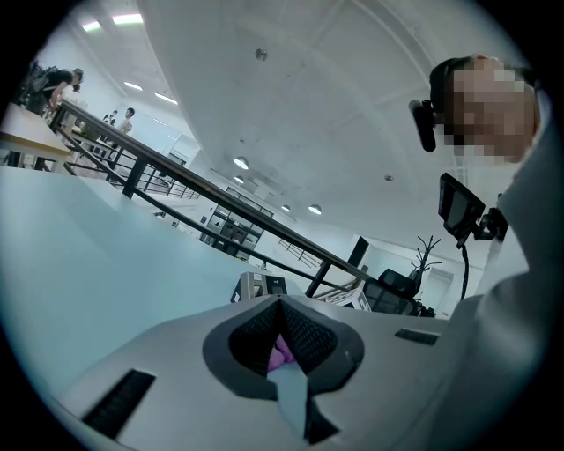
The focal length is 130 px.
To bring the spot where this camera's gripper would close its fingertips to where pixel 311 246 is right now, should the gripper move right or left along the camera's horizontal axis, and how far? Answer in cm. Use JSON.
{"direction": "right", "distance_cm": 18.6}

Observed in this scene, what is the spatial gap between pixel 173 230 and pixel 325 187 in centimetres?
515.5

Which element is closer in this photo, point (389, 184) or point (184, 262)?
point (184, 262)

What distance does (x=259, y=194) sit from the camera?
291.29 inches

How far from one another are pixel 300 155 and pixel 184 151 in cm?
473.3

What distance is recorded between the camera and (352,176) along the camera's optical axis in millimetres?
3791

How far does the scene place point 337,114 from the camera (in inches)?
92.50

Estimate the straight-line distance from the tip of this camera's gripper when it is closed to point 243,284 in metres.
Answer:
0.23

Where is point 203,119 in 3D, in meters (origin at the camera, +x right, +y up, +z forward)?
(-2.286, 2.995, 2.848)

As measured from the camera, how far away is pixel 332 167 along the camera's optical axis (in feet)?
12.88

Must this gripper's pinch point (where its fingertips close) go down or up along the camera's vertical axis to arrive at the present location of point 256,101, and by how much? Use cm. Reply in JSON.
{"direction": "up", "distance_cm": 324.5}

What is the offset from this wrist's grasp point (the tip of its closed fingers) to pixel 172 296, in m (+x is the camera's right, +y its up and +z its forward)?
(-0.250, -0.104, 0.108)

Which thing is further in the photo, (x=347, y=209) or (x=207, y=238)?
(x=207, y=238)

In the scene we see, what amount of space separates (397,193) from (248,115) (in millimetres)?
5005

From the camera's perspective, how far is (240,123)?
3.58m

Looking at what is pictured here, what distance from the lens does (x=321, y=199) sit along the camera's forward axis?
5875 mm

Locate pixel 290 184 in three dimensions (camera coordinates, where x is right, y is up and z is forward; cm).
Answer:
(31.7, 188.0, 608.8)

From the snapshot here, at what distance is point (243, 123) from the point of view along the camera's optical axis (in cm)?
355.3

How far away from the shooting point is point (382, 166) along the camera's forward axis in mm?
2851

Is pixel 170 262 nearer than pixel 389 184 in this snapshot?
Yes

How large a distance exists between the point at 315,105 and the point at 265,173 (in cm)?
406.6

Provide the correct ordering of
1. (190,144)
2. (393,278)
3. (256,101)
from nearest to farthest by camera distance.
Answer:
1. (393,278)
2. (256,101)
3. (190,144)

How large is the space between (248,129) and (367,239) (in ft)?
21.63

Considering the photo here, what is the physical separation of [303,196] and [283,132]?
3448 mm

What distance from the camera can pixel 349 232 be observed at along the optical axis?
6.06m

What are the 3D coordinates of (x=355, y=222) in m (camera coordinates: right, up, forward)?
(3.236, 0.091, 5.561)

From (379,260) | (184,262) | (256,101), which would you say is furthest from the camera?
(379,260)
